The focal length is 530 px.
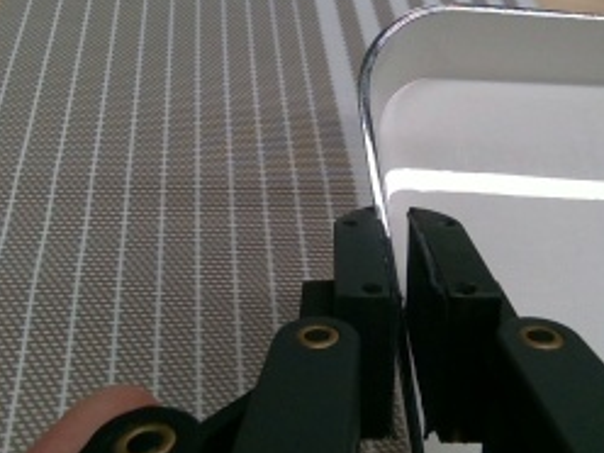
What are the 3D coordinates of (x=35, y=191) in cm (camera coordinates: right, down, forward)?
(-9.5, -1.3, 19.9)

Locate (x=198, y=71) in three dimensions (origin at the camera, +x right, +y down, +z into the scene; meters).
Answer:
(-0.047, -0.071, 0.246)

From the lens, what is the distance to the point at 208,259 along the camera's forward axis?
193 mm

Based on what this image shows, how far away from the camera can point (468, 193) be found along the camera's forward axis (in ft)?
0.433

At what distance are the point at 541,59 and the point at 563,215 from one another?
0.048 m

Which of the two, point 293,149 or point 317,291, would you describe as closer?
point 317,291

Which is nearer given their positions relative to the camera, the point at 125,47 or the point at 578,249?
the point at 578,249

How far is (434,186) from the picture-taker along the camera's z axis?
13.2cm

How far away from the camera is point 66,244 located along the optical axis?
0.188 m

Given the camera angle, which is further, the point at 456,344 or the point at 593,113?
the point at 593,113

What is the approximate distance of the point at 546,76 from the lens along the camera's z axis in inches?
6.08

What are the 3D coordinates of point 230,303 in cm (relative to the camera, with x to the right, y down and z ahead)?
(-2.4, 2.6, 18.4)

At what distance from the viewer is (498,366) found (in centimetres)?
6.6

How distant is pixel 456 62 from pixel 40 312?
149mm

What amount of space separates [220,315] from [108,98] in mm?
110

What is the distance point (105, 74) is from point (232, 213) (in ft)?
0.295

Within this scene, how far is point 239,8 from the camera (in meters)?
0.277

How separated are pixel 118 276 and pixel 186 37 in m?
0.130

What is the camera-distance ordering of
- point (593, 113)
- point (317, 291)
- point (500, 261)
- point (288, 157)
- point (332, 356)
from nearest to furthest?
1. point (332, 356)
2. point (317, 291)
3. point (500, 261)
4. point (593, 113)
5. point (288, 157)

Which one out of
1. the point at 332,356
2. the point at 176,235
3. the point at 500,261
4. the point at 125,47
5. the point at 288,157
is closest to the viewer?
the point at 332,356

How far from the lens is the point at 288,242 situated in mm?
201

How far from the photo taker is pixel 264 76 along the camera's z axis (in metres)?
0.250

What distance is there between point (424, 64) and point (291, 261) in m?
0.086
